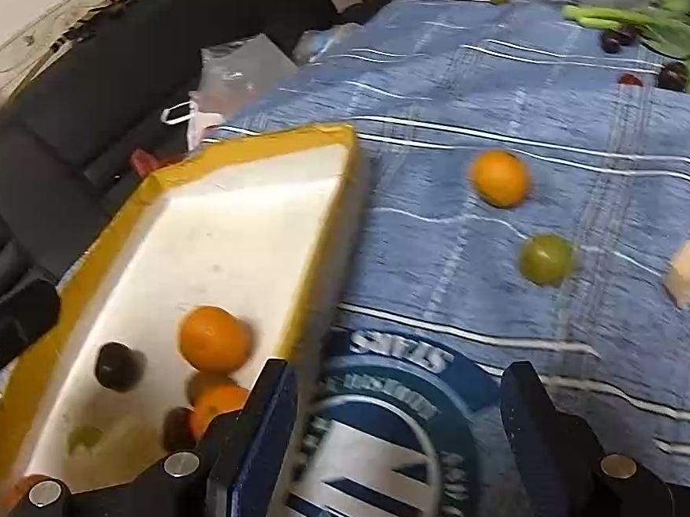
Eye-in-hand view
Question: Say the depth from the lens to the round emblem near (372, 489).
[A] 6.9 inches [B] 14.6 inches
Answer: A

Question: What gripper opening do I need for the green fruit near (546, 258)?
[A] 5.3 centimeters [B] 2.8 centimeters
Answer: B

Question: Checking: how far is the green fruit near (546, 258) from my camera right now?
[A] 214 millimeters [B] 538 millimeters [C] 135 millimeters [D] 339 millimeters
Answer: A

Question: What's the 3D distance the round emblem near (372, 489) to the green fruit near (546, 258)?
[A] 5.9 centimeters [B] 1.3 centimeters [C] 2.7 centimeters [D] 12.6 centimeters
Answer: D

